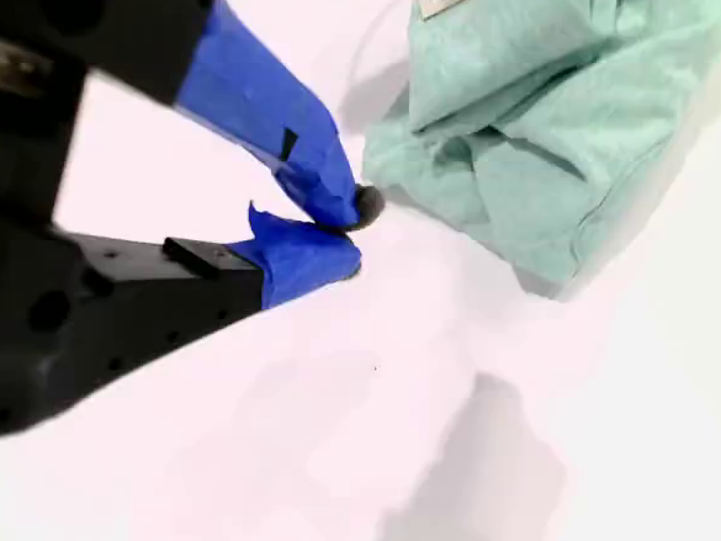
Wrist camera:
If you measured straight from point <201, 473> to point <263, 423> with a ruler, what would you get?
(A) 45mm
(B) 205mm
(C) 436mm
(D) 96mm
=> A
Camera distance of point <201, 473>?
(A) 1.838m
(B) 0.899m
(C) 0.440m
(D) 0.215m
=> D
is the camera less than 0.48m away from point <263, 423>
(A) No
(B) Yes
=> B
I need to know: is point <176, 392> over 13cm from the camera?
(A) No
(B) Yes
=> B
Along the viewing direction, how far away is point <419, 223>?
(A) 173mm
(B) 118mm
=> A
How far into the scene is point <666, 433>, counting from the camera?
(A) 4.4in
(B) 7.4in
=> A
